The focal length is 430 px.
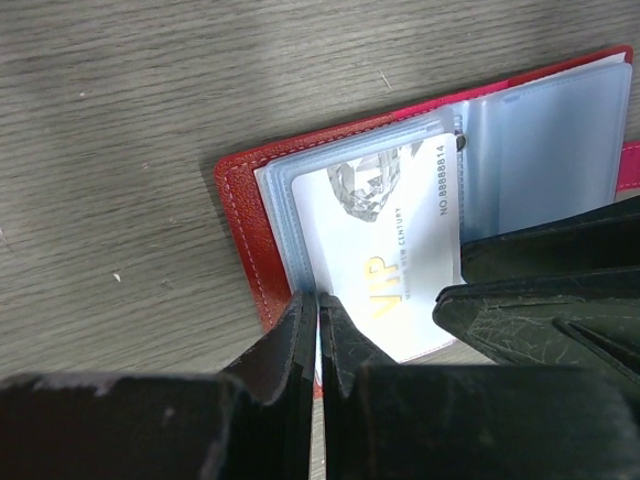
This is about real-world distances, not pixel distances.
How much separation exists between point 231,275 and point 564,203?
128 mm

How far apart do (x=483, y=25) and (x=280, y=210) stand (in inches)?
3.56

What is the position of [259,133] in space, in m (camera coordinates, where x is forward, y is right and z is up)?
(0.132, -0.018, 0.032)

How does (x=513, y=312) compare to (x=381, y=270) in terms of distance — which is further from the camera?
(x=381, y=270)

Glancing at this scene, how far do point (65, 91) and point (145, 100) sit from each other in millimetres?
19

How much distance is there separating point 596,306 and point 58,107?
0.149 meters

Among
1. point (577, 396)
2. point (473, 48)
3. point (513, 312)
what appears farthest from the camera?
point (473, 48)

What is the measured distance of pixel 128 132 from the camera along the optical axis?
0.397 feet

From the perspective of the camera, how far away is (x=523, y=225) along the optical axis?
163mm

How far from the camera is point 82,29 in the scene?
4.31 inches

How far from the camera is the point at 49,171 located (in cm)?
11.8

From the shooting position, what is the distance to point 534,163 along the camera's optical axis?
15.5 centimetres

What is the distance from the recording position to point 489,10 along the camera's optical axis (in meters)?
0.141

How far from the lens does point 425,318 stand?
0.164 m

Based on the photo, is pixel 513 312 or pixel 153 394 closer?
pixel 153 394

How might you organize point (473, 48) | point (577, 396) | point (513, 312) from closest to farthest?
point (577, 396), point (513, 312), point (473, 48)

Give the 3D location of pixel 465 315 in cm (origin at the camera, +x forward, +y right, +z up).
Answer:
(13.1, 4.5, -2.3)

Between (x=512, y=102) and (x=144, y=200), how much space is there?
12.2 centimetres

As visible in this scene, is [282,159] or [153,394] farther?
[282,159]

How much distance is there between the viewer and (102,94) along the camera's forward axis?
0.380 feet

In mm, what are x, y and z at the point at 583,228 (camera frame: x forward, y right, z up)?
(137, 84, 4)

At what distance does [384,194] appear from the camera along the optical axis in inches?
5.43

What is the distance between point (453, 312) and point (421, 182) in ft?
0.139
